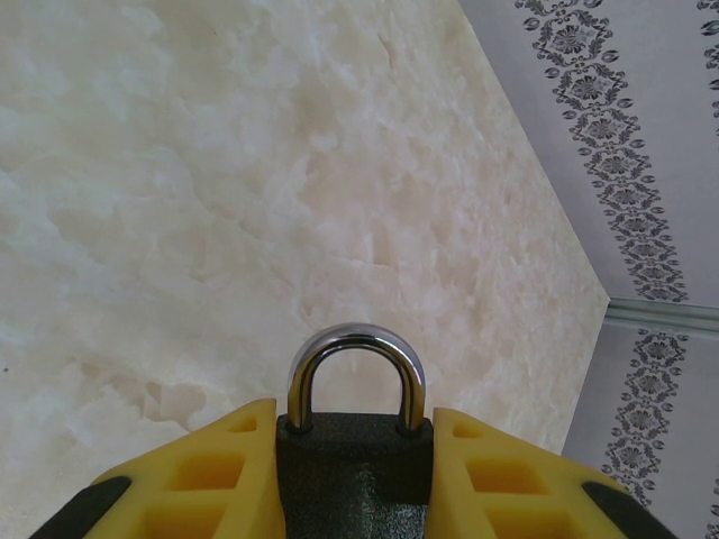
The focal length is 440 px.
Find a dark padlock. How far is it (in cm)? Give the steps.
Position in the image: (353, 471)
Opposite edges: (276, 431), (433, 431)
Apparent span = 433 - 276 = 157 px
True span ≈ 2.9 cm
Distance = focal length × true span / apparent span = 440 × 2.9 / 157 = 8.1 cm
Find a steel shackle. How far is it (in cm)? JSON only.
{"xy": [373, 337], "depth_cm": 8.4}
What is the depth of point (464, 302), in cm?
46.0
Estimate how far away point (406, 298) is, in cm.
39.9
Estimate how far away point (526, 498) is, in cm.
6.0
